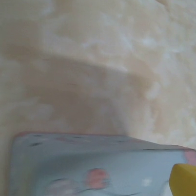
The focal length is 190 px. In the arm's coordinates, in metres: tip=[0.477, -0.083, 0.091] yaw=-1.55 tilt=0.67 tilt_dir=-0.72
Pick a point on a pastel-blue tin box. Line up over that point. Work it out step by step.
Pastel-blue tin box: pixel (106, 178)
Spot straight below the gripper: (74, 172)
Error right in the image ≈ 0.017 m
Error up in the image ≈ -0.005 m
Image right, in the arm's axes = (cos(yaw), sin(yaw)) = (cos(-1.55), sin(-1.55)) = (0.021, -1.000)
Image up, in the arm's axes = (-sin(yaw), cos(yaw)) = (1.000, 0.021)
Move = error right × image right + error up × image up = 0.017 × (0.021, -1.000) + (-0.005) × (1.000, 0.021) = (-0.005, -0.017) m
New position = tip + move = (0.477, -0.083) + (-0.005, -0.017) = (0.472, -0.100) m
Distance to move = √((-0.005)² + (-0.017)²) = 0.018 m
Lined up before the move (within 0.02 m)? 0.018 < 0.02, so yes
